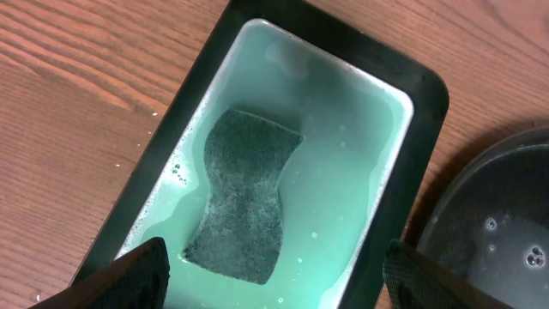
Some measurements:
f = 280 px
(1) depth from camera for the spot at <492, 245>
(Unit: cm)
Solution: 24.9 centimeters.
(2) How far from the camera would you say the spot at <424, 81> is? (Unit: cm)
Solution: 22.3 centimeters.
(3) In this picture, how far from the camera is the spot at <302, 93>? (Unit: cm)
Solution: 23.8 centimeters.
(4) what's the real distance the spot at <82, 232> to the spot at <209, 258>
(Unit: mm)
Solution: 102 millimeters.
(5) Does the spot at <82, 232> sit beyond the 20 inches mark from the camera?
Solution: No.
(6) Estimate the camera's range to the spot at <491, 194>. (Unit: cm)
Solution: 25.4 centimeters.
